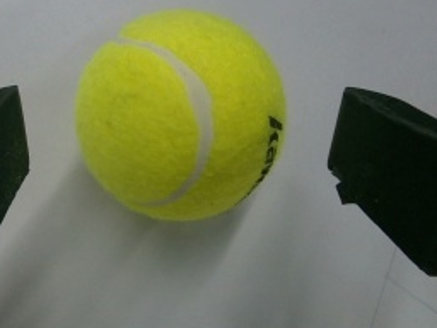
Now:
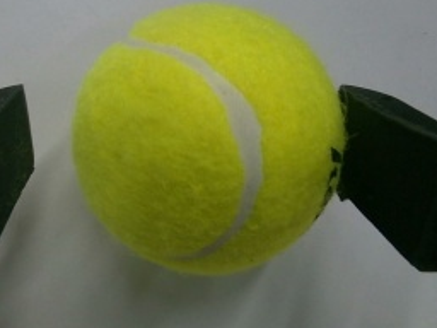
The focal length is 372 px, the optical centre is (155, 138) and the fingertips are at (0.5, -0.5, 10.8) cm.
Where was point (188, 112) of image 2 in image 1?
[158, 88]
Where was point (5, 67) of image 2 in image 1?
[15, 68]
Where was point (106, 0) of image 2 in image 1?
[102, 11]
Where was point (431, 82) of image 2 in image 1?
[389, 73]
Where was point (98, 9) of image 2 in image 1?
[94, 18]
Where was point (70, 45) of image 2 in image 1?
[71, 48]
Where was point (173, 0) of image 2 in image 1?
[159, 10]
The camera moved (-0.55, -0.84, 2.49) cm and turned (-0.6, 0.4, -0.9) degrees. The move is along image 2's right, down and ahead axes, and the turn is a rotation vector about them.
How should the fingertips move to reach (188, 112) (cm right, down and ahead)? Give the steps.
Match in image 1: (158, 88)
Lens distortion: small
Without the rotation = (158, 88) rotated by (0.6, -0.4, 0.9) degrees = (156, 84)
Parallax in x = 156 - 188 = -32 px
Pixels from centre = 156 - 155 = 1 px
Depth = (focal length * move right - pixels from centre * move ahead) / parallax = (372 * (-0.55) - 1 * 2.49) / (-32) = (-204.6 - 2.49) / (-32) = -207.09 / (-32) = 6.5 cm
Right of the camera = (x - centre x) * depth / focal length = (188 - 155) * 6.5 / 372 = 0.6 cm
Down from the camera = (y - centre y) * depth / focal length = (112 - 138) * 6.5 / 372 = -0.5 cm
From the fingertips = (right, down, depth) - fingertips = (0.6, -0.5, 6.5) - (0.5, -0.5, 10.8) = (0.1, 0.0, -4.3) cm
Is that point where the fingertips would close? maybe
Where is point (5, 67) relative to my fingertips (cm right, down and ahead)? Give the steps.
Match in image 1: (15, 68)
Lens distortion: small
Without the rotation = (15, 68) rotated by (0.6, -0.4, 0.9) degrees = (13, 62)
Parallax in x = 13 - 5 = 8 px, too small to triangulate
Depth by eye ≈ 13.1 cm
Right of the camera = (x - centre x) * depth / focal length = (5 - 155) * 13.1 / 372 = -5.3 cm
Down from the camera = (y - centre y) * depth / focal length = (67 - 138) * 13.1 / 372 = -2.5 cm
From the fingertips = (right, down, depth) - fingertips = (-5.3, -2.5, 13.1) - (0.5, -0.5, 10.8) = (-5.8, -2.0, 2.3) cm
Is that point where the fingertips would close? no
